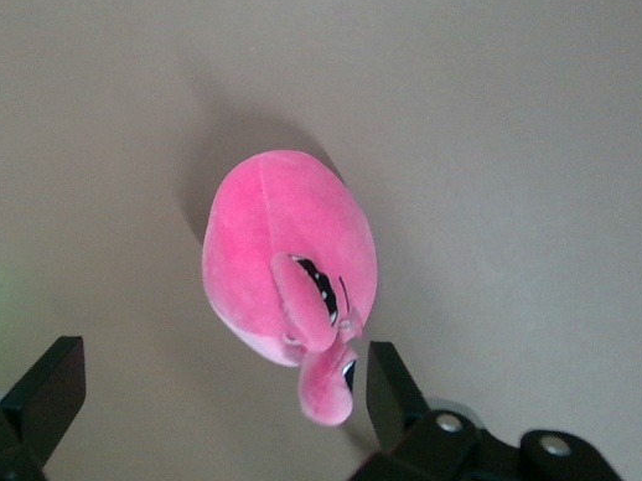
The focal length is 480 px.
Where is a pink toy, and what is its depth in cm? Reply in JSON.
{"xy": [290, 258], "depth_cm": 29.6}
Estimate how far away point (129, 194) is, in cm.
47.9
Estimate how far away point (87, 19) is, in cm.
43.4
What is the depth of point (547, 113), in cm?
39.6
